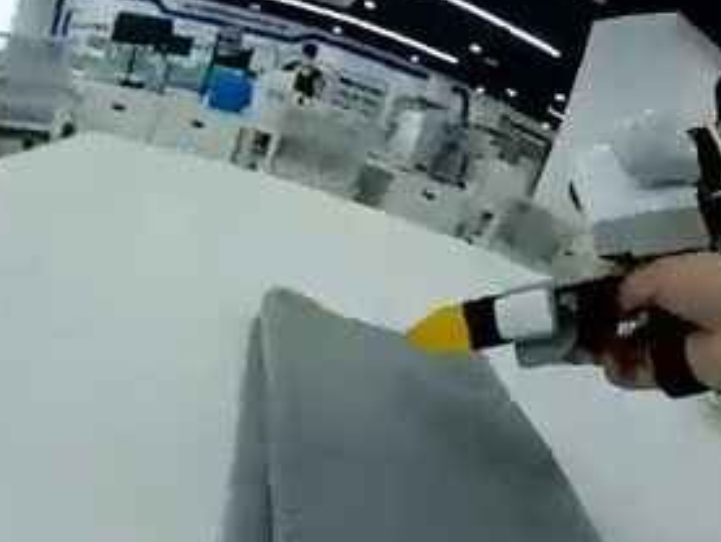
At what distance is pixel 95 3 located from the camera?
5814 millimetres

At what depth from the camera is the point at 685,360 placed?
251 mm

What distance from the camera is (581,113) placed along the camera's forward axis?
388.1 cm

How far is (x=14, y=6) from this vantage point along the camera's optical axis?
5.322m

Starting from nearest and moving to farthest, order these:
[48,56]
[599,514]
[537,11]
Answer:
[599,514]
[48,56]
[537,11]

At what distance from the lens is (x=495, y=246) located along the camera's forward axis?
293.3 cm

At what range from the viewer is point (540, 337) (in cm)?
28.1

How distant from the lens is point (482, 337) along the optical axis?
0.305m

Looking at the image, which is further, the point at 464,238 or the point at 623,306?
the point at 464,238

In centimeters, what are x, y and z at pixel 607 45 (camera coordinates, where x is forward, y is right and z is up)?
(377.3, 198.9, 184.5)

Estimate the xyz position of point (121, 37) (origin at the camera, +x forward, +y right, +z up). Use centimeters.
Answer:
(521.6, -235.9, 266.3)

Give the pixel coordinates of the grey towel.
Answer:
(443,532)

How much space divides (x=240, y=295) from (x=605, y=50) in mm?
4367

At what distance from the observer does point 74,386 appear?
22.8 cm

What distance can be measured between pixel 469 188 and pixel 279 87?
1345 millimetres

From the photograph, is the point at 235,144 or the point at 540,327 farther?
the point at 235,144

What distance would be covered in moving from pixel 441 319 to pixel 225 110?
10.885 ft

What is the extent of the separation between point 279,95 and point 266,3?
11.490ft
